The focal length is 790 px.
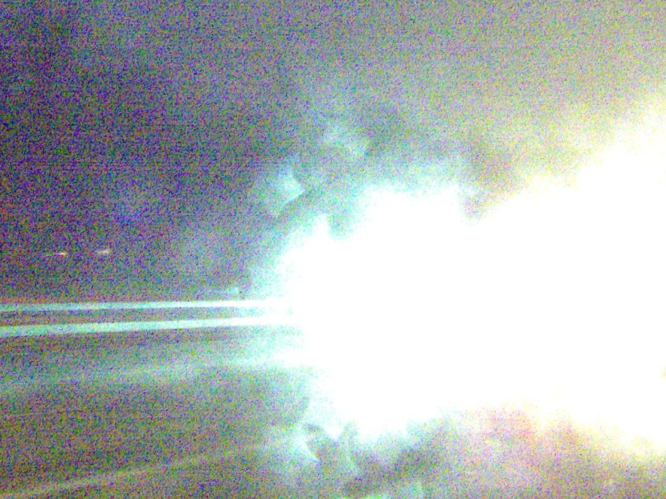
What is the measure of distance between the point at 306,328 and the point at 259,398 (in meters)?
10.7

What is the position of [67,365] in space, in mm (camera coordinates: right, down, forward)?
(-5278, 2208, 15311)

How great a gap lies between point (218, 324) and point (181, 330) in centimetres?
114

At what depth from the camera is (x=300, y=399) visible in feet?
32.8

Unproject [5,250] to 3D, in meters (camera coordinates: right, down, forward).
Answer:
(-15.06, 0.04, 35.18)

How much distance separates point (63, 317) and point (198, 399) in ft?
20.5

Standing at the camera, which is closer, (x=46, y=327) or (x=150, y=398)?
(x=150, y=398)

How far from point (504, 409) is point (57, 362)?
9.78m

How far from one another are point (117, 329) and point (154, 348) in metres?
1.39

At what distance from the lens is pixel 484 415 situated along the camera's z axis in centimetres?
836

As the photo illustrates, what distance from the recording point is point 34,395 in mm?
10587

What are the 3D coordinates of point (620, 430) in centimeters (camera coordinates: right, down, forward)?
(265, 162, 757)

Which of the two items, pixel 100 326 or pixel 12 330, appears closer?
pixel 12 330

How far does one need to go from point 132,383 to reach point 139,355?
4799 millimetres

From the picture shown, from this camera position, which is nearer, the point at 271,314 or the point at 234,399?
the point at 234,399

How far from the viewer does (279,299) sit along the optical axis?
23202 mm

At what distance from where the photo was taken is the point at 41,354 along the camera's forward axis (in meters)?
15.1

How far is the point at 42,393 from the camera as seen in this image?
1076 centimetres

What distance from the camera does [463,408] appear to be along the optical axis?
29.4 feet

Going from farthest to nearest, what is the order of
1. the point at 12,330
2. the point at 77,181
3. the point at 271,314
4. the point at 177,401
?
the point at 77,181 → the point at 271,314 → the point at 12,330 → the point at 177,401

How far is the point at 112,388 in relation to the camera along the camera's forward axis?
1119cm

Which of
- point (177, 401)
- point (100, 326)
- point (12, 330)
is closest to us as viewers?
point (177, 401)

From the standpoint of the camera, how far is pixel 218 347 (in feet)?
60.5
